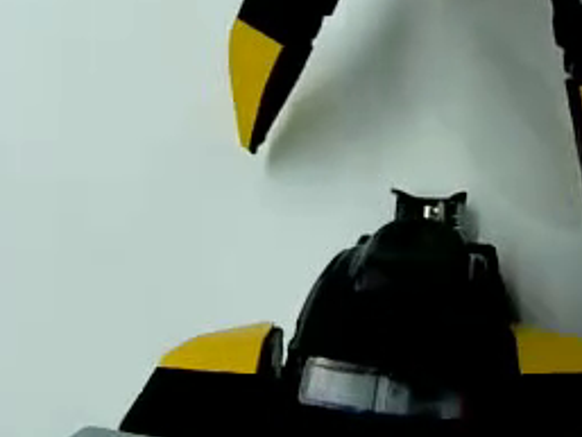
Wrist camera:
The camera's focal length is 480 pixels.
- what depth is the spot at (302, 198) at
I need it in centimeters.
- Depth: 18.7 centimeters.
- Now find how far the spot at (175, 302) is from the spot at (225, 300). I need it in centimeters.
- Around 2.3 centimeters, point to point.
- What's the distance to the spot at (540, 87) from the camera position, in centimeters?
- The spot at (540, 87) sits about 16.6 centimeters away.
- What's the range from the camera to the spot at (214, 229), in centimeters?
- 19.6 centimeters, roughly.
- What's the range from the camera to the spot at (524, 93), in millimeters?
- 167 millimeters or so.
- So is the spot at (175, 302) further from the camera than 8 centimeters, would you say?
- yes
